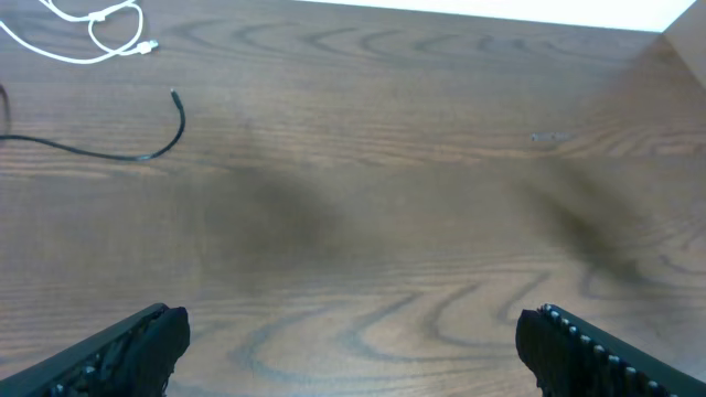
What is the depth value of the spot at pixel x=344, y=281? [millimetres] Around 416 mm.
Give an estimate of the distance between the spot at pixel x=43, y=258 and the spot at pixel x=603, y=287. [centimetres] Around 67.5 cm.
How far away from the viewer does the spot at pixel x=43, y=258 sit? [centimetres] Around 35.7 cm.
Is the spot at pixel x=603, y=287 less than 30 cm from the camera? Nope.
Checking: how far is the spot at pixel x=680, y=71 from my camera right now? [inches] Around 31.7 in.
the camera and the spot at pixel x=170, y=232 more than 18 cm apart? Yep.
